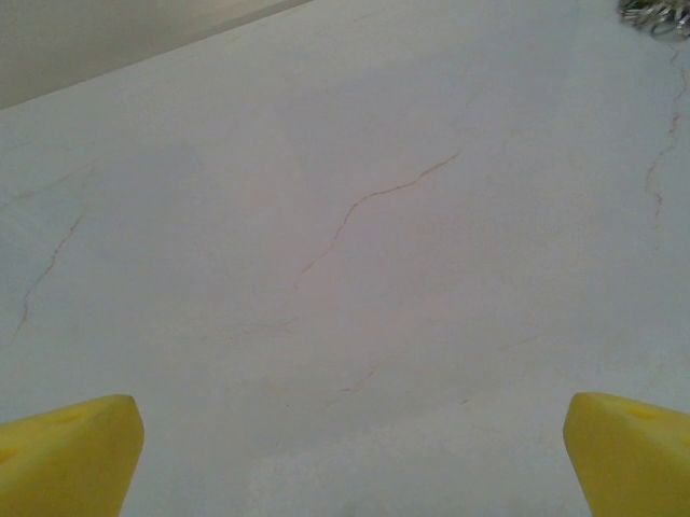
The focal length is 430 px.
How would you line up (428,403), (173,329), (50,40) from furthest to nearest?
(50,40), (173,329), (428,403)

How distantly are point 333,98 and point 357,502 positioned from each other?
0.271 m

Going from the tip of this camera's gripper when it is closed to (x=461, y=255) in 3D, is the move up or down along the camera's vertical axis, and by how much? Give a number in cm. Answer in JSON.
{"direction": "up", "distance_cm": 3.6}

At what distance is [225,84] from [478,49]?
214 mm

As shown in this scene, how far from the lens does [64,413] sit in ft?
0.272

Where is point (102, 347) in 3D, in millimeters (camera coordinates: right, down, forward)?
(-137, 51, 238)

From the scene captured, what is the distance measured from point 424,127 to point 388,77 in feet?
0.230

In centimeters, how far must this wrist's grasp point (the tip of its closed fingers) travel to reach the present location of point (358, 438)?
9.5

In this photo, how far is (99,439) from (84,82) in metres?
0.482

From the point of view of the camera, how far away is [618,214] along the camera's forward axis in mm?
211

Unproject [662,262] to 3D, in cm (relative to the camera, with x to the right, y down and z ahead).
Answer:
(14.5, 0.2, 19.2)

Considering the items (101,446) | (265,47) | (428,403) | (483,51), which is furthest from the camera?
(265,47)

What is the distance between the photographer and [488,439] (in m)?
0.167

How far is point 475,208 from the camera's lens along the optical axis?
0.767ft

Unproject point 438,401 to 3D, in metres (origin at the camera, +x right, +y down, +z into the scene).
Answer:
(0.040, 0.061, 0.180)

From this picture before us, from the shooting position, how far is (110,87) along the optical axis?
1.391 ft

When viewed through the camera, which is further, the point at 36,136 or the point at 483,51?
the point at 36,136

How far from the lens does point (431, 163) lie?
0.858ft

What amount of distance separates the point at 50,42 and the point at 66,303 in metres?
0.338

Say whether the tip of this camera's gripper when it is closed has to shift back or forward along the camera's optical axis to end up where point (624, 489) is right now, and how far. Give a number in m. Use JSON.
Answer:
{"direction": "back", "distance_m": 0.018}

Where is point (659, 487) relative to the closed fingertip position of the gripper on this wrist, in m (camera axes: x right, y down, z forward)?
(0.049, 0.002, -0.026)

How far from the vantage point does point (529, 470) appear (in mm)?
158

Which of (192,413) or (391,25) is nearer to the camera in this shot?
(192,413)

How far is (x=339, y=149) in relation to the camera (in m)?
0.289

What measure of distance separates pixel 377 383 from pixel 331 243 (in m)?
0.086

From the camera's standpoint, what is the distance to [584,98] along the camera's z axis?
0.864ft
